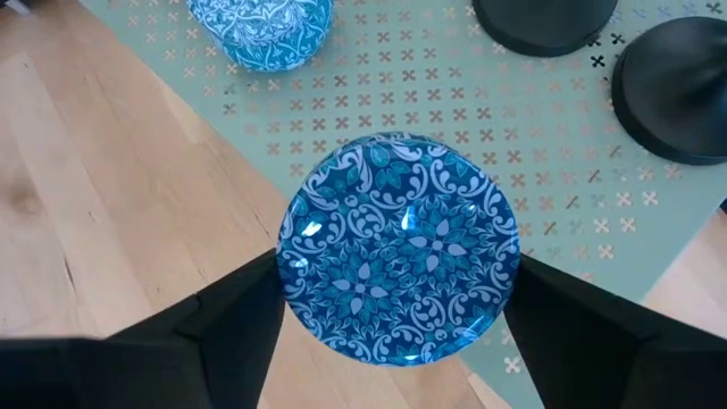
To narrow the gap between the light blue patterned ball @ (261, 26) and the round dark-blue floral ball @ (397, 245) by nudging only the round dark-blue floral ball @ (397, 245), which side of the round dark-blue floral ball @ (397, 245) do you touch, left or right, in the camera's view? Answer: right
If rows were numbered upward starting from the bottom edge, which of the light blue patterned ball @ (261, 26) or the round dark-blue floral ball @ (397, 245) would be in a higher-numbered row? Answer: the light blue patterned ball
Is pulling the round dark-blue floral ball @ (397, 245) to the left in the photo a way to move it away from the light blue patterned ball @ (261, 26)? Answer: no
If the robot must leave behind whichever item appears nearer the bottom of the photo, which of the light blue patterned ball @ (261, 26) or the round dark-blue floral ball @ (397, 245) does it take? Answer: the light blue patterned ball
